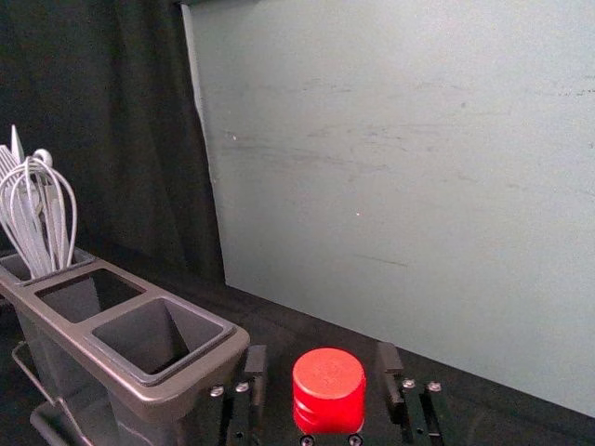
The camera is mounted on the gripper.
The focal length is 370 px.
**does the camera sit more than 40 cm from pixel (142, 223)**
yes

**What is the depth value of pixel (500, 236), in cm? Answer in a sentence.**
Seen from the camera, pixel (500, 236) lies at a depth of 59.7 cm.

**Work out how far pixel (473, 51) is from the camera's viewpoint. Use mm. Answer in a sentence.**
In camera coordinates, pixel (473, 51) has a depth of 540 mm.

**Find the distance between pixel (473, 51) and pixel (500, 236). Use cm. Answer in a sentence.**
Pixel (473, 51) and pixel (500, 236) are 29.2 cm apart.

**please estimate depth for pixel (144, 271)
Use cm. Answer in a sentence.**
Pixel (144, 271) lies at roughly 62.7 cm from the camera.

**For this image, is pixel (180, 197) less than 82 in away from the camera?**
yes

